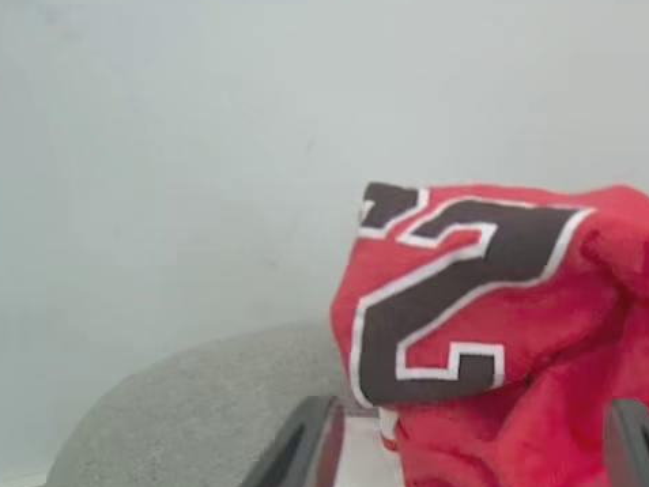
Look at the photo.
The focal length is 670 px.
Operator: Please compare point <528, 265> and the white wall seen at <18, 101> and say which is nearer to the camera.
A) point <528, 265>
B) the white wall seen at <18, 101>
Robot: A
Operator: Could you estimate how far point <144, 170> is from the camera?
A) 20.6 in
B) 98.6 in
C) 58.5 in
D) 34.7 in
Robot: A
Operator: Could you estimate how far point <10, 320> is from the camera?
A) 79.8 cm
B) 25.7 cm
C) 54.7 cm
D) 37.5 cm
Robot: C
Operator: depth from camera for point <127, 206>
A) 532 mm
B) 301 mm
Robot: A
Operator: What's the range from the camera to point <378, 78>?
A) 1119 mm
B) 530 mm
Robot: B
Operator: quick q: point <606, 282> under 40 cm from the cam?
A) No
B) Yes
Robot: B
